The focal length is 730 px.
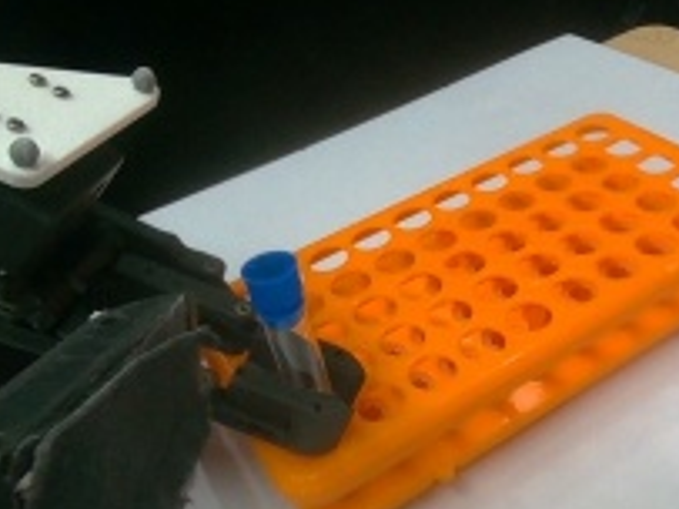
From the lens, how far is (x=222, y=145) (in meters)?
1.113

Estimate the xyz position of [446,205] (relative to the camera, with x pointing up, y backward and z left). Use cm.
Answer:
(2.6, -38.5, -5.8)

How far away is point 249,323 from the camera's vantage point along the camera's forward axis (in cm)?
25.5

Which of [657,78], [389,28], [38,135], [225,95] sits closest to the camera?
[38,135]

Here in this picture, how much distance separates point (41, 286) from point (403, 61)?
3.611ft

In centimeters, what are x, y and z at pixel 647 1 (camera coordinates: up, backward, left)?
(53.3, -147.1, -64.7)

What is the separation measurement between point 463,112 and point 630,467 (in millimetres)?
319

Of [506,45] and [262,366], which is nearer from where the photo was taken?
[262,366]

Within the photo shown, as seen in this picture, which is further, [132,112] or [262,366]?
[262,366]

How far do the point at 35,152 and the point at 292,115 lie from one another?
993 mm

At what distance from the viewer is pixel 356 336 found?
289 mm

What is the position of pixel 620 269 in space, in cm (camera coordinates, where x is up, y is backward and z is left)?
(-0.6, -29.0, -11.7)

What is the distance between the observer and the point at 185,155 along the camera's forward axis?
1.088m

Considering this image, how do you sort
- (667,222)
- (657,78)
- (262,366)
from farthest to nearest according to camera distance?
(657,78)
(667,222)
(262,366)

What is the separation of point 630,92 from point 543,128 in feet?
0.248

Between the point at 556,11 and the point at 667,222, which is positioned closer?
the point at 667,222

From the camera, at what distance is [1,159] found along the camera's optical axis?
0.188m

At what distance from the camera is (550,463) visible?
0.274 meters

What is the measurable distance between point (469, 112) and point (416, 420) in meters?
0.323

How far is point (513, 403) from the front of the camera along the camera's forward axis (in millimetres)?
274

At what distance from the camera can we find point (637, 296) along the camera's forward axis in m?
0.273

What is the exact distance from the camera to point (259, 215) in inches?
18.59

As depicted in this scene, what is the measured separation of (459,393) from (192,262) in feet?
0.343
